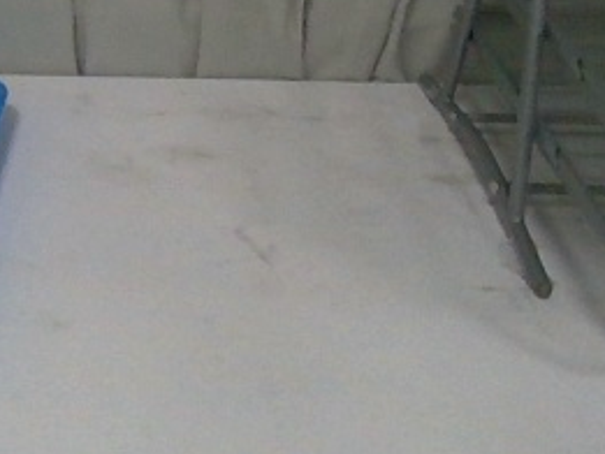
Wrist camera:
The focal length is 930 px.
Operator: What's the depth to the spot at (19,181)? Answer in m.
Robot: Approximately 0.599 m.
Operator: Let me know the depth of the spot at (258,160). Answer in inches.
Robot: Approximately 25.6 in.
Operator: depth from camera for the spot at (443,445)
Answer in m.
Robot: Approximately 0.456 m.
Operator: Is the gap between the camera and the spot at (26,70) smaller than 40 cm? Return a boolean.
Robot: False
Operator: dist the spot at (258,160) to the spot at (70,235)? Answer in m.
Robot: Approximately 0.153 m.
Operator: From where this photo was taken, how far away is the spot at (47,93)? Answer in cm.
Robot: Approximately 70.0 cm.
